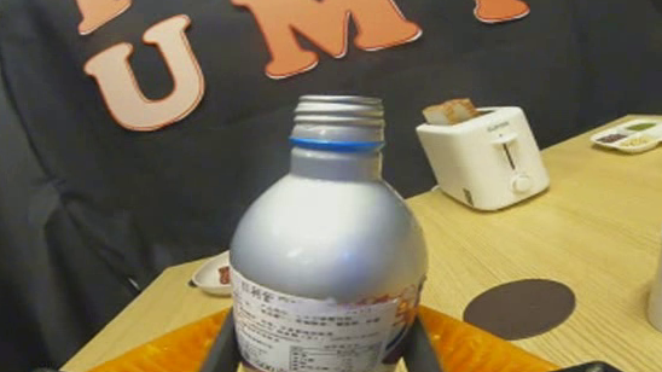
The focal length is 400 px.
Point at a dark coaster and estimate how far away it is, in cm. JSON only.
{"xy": [516, 311], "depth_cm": 29.0}
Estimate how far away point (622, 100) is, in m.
0.739
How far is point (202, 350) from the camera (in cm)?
10.8
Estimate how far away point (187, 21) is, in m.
0.844
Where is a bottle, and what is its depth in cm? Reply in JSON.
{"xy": [327, 250], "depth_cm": 10.0}
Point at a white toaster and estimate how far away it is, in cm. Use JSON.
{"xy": [483, 153], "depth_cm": 51.5}
